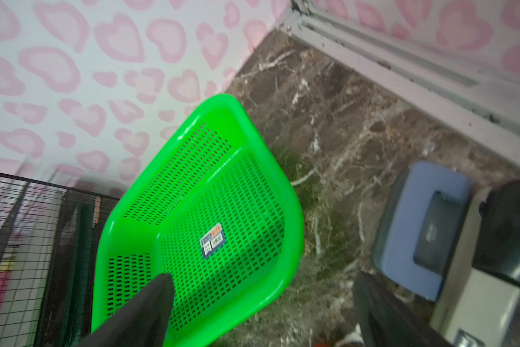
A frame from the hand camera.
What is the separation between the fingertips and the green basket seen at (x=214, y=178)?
11.8 inches

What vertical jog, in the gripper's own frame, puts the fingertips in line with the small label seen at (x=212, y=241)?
down 6.3 inches

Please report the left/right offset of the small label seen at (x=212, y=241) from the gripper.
left 3.4 inches

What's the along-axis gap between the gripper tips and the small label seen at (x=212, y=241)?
7.4 inches

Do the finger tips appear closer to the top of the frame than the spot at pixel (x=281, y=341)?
yes

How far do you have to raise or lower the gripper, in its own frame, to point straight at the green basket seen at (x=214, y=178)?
down 3.6 inches

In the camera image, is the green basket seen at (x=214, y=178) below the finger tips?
no

